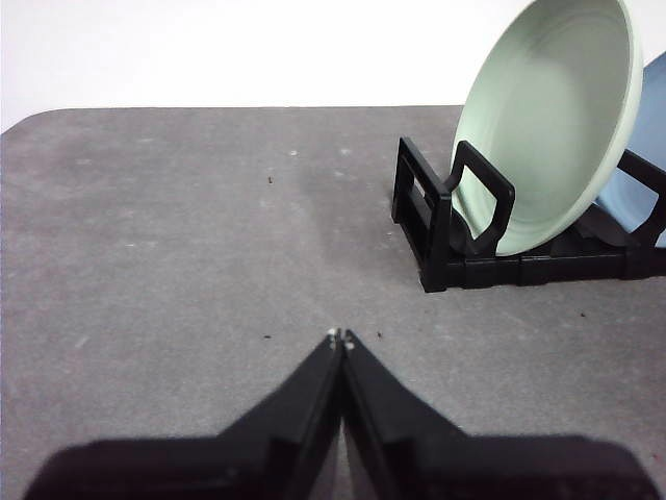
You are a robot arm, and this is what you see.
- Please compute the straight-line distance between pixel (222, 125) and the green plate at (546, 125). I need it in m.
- It's about 0.429 meters.
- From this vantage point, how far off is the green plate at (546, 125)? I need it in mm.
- The camera is 359 millimeters from the green plate at (546, 125).
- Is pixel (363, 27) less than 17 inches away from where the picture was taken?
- No
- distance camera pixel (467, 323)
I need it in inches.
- About 12.4 inches.
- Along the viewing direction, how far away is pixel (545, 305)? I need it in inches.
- It's 13.1 inches away.
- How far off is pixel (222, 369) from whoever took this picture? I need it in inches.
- Pixel (222, 369) sits about 10.9 inches away.
